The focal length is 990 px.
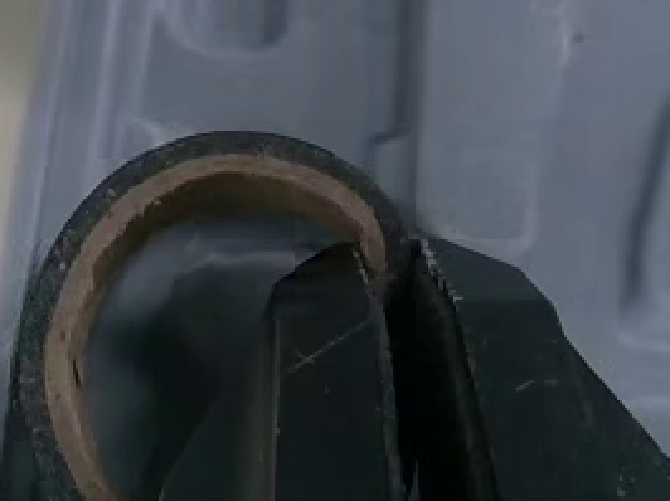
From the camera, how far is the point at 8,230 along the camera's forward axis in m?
0.10

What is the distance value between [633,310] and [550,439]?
0.172ft

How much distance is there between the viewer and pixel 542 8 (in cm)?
12.1

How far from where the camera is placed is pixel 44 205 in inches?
4.15

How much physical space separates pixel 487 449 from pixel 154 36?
72 mm

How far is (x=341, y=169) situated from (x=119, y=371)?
0.03 meters

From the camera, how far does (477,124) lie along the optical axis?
11.7cm

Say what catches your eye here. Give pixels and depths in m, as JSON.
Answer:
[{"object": "black tape roll", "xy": [172, 351], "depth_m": 0.102}]

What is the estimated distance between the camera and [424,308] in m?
0.09

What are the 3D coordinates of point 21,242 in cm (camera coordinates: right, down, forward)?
(-3.3, -0.1, 10.2)

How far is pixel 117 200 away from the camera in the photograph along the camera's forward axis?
0.09 meters

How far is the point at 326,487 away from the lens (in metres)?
0.06

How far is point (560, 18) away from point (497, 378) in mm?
65

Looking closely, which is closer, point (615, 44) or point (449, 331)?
point (449, 331)

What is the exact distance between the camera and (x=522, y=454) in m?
0.07

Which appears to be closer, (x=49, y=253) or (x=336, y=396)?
(x=336, y=396)

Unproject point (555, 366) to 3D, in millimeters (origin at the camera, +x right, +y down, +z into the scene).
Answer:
(16, 8, 73)

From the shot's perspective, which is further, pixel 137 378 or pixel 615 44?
pixel 615 44
